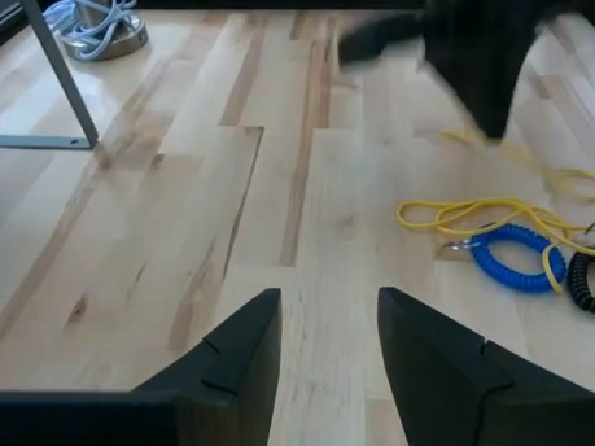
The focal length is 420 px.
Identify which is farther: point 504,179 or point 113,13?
point 113,13

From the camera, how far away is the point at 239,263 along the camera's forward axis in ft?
0.894

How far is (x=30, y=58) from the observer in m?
0.497

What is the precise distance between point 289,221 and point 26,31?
20.02 inches

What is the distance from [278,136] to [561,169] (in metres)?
0.230

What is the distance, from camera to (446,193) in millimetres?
313

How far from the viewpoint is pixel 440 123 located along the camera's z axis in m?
0.376

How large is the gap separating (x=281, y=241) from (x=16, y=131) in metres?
0.292

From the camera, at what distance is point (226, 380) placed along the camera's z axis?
60 mm

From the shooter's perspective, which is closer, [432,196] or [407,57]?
[432,196]

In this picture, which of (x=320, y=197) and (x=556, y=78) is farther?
(x=556, y=78)

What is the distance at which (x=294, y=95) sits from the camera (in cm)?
41.9

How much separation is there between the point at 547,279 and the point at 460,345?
21.2 cm

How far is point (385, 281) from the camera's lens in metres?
0.259

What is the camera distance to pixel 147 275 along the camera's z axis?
269 millimetres

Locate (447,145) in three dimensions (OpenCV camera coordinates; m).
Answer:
(0.126, -0.065, 0.354)

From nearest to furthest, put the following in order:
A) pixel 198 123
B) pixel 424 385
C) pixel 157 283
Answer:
pixel 424 385 < pixel 157 283 < pixel 198 123

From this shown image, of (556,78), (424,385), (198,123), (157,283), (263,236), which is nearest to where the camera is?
(424,385)

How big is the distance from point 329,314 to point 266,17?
0.458 metres

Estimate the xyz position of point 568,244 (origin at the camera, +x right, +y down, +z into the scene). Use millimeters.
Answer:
(169, 13, 261)

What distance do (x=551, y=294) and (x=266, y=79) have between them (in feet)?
1.088

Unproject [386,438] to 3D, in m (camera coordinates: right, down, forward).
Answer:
(0.042, 0.102, 0.196)

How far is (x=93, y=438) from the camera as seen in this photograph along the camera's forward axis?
3.5 centimetres
